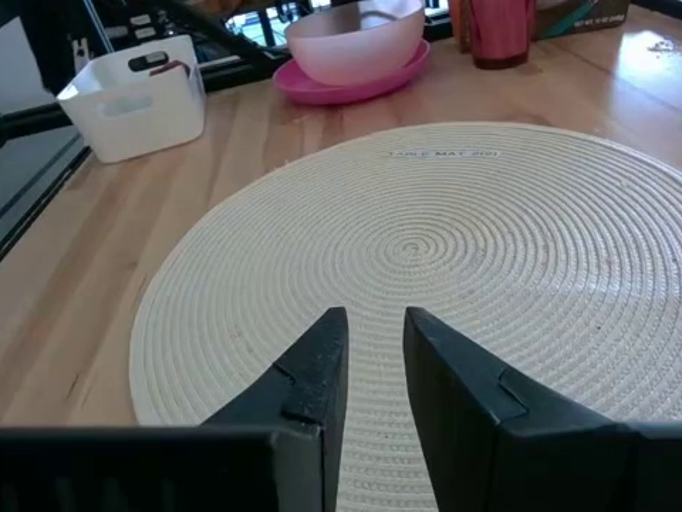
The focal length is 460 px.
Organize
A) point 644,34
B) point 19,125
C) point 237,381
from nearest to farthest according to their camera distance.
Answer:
point 237,381
point 644,34
point 19,125

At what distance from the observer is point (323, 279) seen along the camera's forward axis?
29.3 centimetres

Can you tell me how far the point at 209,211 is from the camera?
0.391m

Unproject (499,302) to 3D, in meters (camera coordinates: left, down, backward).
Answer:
(-0.086, 0.025, -0.249)

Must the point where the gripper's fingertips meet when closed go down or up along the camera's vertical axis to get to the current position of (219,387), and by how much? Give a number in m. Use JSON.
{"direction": "down", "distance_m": 0.050}

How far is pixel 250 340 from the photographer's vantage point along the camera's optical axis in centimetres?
26.3

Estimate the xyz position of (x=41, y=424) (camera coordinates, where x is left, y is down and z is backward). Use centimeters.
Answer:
(16.1, 9.1, -24.6)

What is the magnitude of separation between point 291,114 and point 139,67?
263 mm

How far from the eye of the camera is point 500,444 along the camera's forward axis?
2.37 inches

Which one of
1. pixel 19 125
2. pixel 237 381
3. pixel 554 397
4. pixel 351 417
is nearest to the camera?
pixel 554 397

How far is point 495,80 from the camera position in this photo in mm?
498

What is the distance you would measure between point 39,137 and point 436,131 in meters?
0.615

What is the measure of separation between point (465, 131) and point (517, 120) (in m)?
0.050

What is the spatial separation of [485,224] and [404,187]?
80 millimetres

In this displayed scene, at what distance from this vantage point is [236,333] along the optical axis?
10.64 inches

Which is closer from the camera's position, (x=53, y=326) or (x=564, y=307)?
(x=564, y=307)

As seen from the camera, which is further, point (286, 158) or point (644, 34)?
point (644, 34)

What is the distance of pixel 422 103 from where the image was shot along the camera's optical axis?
19.22 inches

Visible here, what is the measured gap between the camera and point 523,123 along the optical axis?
0.408 metres

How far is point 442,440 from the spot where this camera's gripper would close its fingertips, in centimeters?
3.2

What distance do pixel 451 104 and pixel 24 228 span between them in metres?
0.439

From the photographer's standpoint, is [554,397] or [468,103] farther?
[468,103]

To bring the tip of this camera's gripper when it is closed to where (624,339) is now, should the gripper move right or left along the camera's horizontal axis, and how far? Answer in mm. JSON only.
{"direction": "right", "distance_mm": 123}

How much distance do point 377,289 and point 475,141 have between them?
0.629 ft

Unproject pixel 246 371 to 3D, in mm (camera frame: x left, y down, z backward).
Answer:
(50, 62, -246)

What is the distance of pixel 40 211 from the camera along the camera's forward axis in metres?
0.468

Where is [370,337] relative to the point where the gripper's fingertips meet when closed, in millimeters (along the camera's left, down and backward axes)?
(-5, 25, -139)
